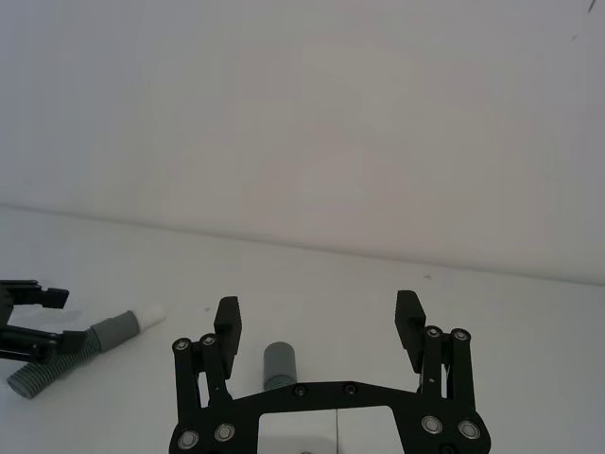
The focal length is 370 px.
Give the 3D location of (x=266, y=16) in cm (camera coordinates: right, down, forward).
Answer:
(-4.2, -22.9, 40.2)

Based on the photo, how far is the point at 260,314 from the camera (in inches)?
15.31

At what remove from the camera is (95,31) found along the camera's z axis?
17.27 inches

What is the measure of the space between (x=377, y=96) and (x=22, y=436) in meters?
0.443

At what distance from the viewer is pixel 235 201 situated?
524 millimetres

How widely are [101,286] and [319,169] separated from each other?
0.975 feet

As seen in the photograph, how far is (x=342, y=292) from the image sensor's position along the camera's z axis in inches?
16.72

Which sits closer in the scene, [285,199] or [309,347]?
[309,347]

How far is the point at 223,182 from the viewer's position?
20.11 inches

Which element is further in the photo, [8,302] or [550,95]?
[550,95]

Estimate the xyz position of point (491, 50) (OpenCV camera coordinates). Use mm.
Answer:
(196, -185, 385)

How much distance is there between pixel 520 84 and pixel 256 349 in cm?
38.8

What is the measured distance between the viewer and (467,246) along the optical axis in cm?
49.9

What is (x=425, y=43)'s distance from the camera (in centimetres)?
39.0

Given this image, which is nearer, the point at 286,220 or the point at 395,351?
the point at 395,351

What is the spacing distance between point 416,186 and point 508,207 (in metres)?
0.118

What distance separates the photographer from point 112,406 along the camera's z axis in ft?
0.936

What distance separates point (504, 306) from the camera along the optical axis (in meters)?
0.417

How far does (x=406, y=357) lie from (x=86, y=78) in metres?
0.499

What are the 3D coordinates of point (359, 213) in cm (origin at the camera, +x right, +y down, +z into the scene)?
(7.4, -1.9, 50.2)

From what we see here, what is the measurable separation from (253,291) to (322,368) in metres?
0.137
